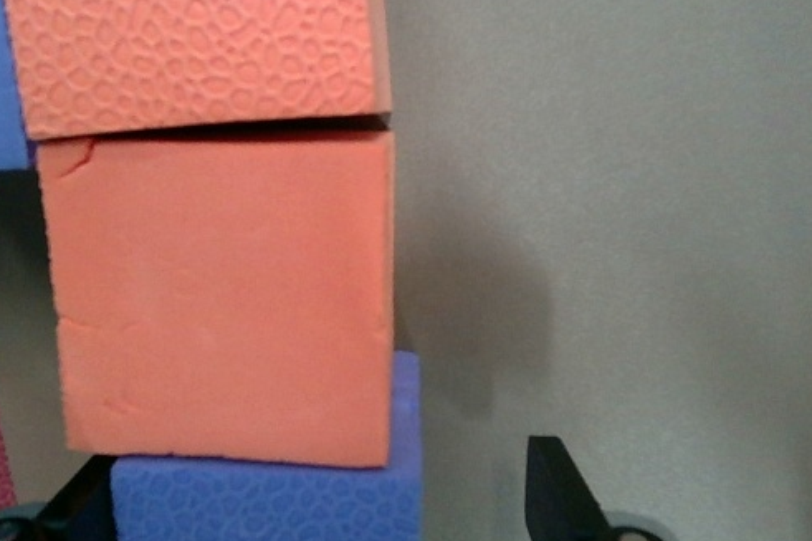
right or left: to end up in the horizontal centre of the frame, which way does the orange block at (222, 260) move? right
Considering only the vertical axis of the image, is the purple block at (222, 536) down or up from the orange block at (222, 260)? down
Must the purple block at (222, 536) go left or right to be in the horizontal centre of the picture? right
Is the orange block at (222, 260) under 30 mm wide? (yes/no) no
